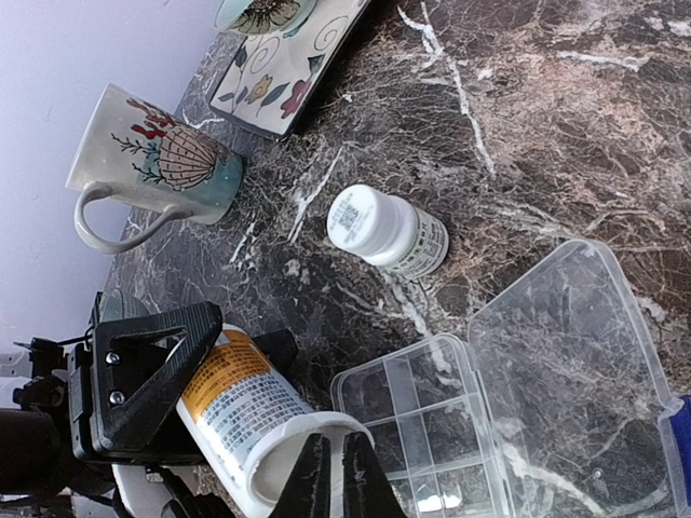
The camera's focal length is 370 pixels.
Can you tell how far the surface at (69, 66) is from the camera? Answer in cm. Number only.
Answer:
45.7
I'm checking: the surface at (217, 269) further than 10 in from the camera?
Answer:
yes
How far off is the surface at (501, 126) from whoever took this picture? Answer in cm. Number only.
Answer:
15.4
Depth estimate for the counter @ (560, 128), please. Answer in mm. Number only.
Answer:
133
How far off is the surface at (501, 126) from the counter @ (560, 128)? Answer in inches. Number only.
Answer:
1.2
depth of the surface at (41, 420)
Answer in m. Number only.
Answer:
0.169
